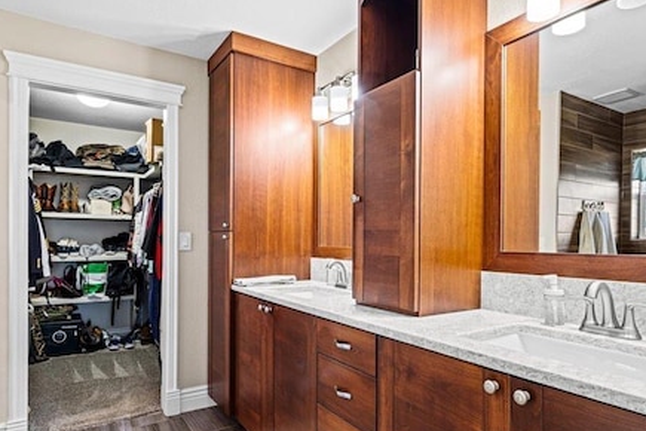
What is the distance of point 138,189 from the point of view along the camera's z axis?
4.65 metres

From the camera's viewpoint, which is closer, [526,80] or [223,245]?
[526,80]

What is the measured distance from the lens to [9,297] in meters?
2.35

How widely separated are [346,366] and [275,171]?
1540 millimetres

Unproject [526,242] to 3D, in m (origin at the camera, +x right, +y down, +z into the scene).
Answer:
(0.78, 0.11, 1.61)

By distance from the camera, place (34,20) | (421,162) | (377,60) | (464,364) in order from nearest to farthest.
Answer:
(464,364) < (421,162) < (377,60) < (34,20)

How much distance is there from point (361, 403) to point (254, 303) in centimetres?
98

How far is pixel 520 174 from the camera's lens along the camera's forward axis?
1662mm

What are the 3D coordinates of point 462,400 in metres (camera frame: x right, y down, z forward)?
(0.37, 0.49, 1.08)

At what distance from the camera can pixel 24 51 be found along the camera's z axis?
2.49m

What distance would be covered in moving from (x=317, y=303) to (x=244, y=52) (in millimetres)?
1682

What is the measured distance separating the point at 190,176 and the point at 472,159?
1.94 metres

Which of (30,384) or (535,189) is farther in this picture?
(30,384)

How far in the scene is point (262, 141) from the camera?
8.92ft

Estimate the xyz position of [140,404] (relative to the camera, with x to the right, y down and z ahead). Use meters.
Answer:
(-1.26, 1.31, 2.86)

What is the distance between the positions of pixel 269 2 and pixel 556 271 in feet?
6.30

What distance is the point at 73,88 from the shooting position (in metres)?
2.61

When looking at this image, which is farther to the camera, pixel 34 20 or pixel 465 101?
pixel 34 20

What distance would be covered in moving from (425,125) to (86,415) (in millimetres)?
2740

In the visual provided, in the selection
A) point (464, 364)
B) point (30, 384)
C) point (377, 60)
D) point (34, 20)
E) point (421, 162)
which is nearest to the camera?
point (464, 364)

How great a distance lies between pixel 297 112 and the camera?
2884 millimetres

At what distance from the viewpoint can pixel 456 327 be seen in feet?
4.47

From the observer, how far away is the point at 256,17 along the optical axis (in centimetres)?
248
